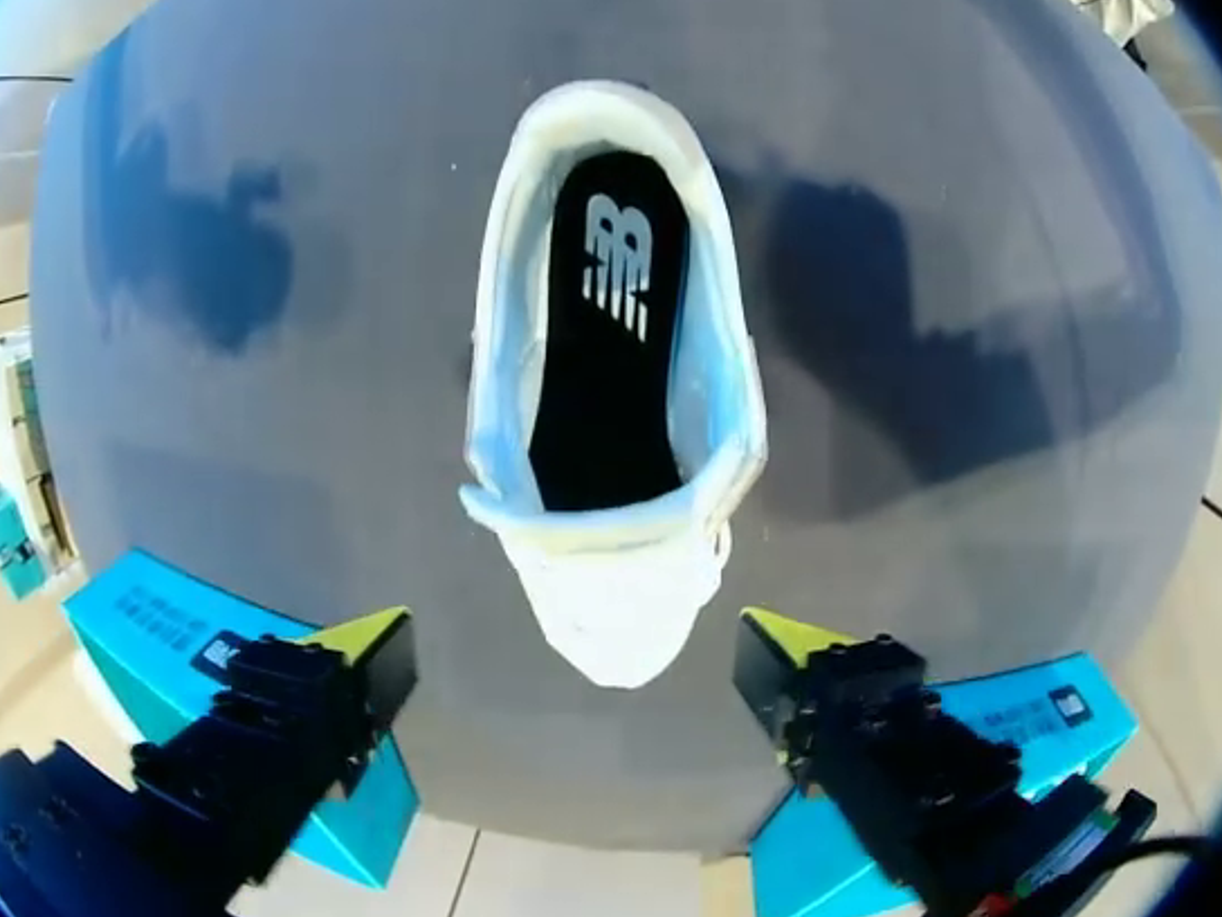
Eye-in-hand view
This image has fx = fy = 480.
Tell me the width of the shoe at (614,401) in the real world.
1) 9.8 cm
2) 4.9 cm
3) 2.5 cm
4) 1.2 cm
1)
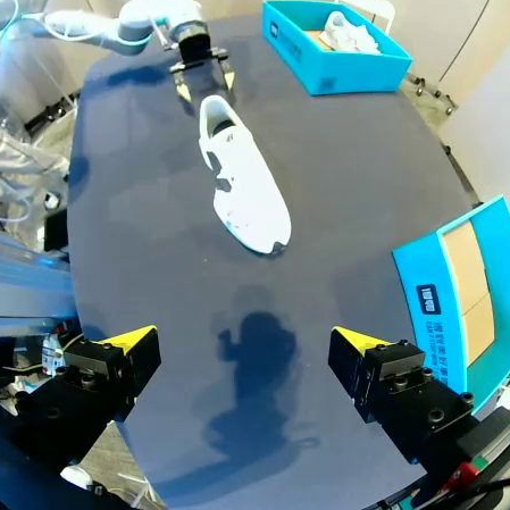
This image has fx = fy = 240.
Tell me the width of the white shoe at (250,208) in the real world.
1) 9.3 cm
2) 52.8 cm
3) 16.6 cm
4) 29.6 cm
1)
